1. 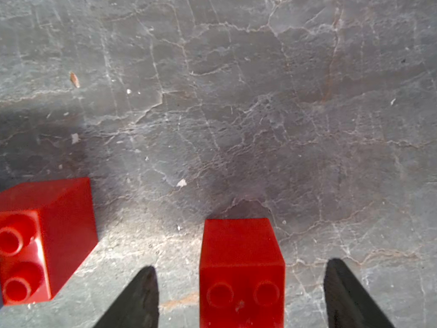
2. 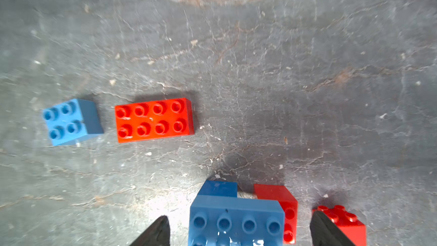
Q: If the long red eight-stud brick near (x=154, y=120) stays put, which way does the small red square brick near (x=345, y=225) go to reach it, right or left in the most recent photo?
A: left
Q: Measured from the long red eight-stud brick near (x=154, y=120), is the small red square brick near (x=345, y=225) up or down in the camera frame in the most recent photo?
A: down
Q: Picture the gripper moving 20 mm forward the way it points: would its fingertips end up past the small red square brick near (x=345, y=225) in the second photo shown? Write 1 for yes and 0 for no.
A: 0
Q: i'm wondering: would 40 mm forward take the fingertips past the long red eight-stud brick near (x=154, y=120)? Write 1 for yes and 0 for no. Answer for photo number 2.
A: 0
